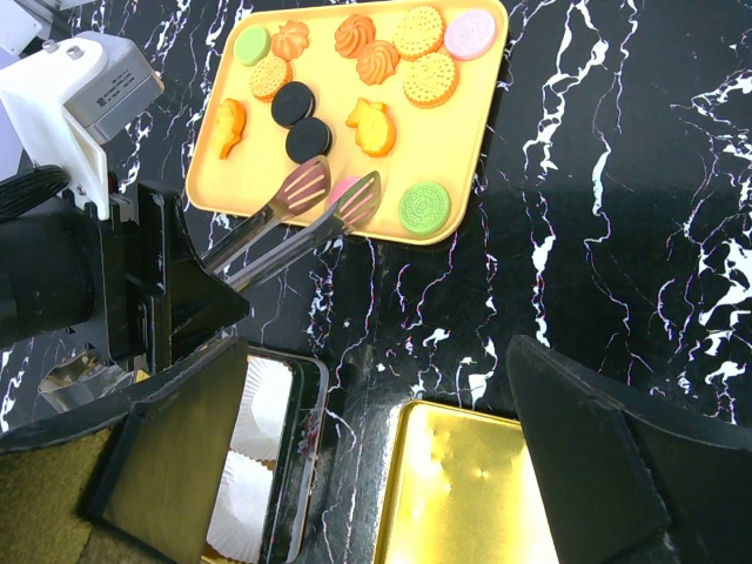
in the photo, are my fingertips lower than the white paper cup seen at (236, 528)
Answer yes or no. No.
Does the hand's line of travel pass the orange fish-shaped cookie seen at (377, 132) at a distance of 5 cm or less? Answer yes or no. no
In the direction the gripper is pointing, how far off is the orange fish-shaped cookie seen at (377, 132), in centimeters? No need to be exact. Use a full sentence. Along the gripper's pointing direction, the orange fish-shaped cookie seen at (377, 132) lies ahead of the fingertips by 28 cm.
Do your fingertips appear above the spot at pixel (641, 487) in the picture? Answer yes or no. Yes.
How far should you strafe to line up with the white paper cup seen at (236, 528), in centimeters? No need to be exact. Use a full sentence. Lining my fingers up with the white paper cup seen at (236, 528) takes a sideways move of 12 cm left.
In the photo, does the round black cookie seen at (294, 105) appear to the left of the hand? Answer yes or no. yes
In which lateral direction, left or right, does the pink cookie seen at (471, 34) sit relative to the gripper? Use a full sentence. With the gripper as reference, the pink cookie seen at (471, 34) sits to the right.
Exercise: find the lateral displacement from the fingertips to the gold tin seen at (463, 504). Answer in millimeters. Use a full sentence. The arm's lateral step to align the jaws with the gold tin seen at (463, 504) is 63 mm right.
